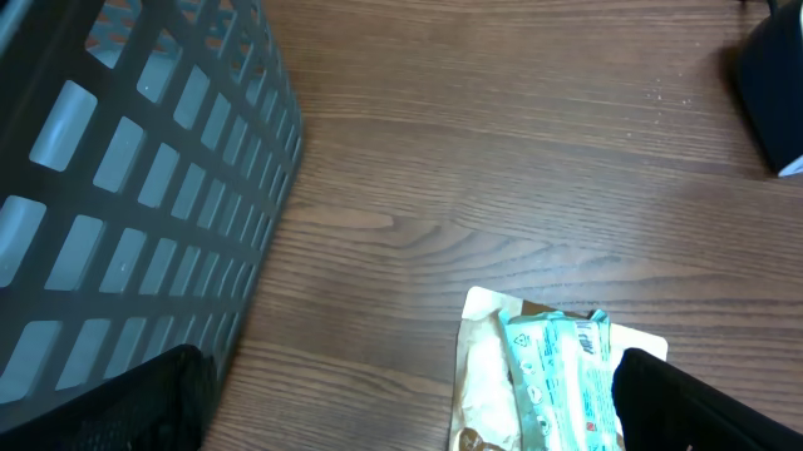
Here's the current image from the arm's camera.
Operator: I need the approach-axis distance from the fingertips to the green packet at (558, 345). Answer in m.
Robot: 0.148
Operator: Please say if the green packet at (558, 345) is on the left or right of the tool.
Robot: right
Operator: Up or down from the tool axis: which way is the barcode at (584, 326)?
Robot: down
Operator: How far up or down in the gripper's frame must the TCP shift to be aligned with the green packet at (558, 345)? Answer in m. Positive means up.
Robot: -0.128
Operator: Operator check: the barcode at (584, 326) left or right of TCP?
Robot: right
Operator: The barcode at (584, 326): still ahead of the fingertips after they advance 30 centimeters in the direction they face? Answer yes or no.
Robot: no
